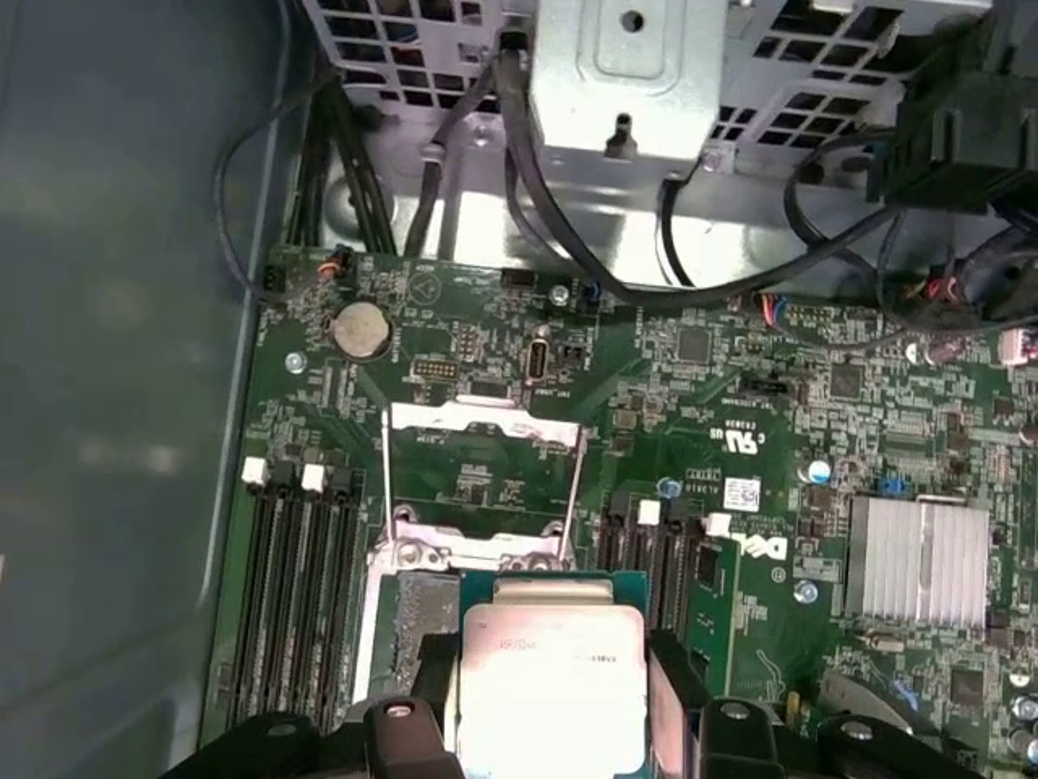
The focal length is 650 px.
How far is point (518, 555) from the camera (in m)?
0.228
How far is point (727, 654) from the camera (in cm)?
20.0
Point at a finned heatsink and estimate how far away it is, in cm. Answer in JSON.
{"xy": [923, 562], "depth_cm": 22.5}
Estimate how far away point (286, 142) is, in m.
0.250
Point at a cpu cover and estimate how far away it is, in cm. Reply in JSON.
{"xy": [450, 417], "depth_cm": 23.6}
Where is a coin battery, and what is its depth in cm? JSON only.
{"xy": [359, 330], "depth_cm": 23.3}
